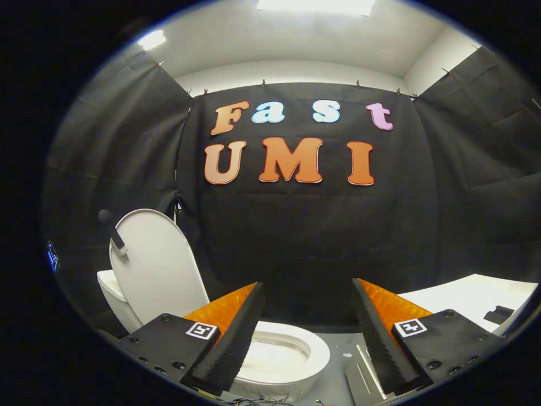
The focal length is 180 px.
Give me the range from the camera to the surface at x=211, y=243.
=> 127.4 cm
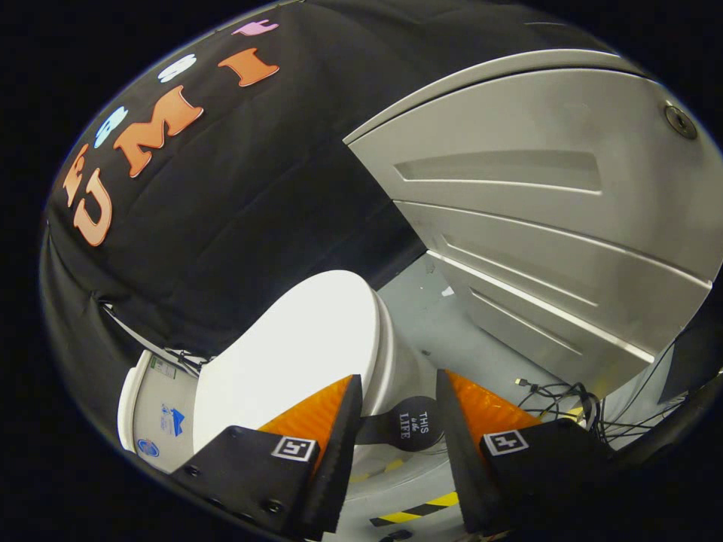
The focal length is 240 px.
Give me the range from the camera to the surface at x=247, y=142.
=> 70.2 cm
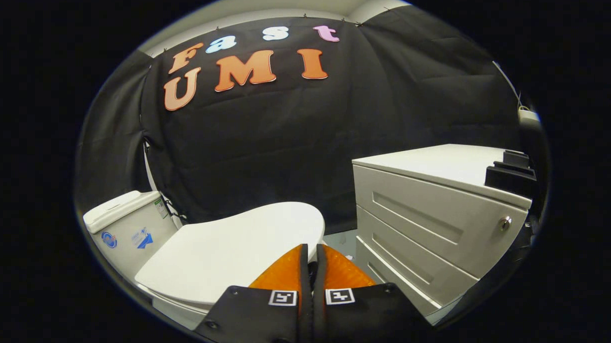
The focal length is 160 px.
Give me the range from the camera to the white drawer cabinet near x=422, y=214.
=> 19.3 cm
